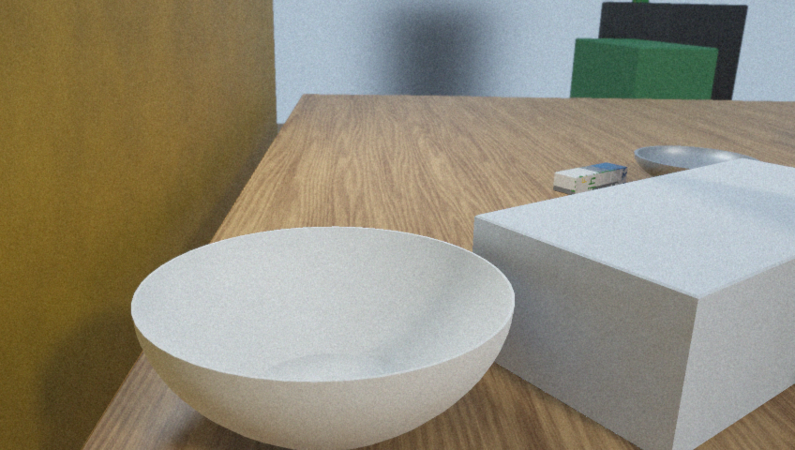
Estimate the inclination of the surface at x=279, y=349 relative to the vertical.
53 degrees

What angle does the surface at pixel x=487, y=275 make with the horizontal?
84 degrees

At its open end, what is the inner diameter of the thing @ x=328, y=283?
13.7 cm

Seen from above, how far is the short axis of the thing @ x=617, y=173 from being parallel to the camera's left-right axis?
52 degrees

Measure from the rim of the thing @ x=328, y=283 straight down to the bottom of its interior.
4.8 cm

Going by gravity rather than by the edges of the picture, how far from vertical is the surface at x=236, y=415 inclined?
27 degrees

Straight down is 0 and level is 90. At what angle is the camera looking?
72 degrees

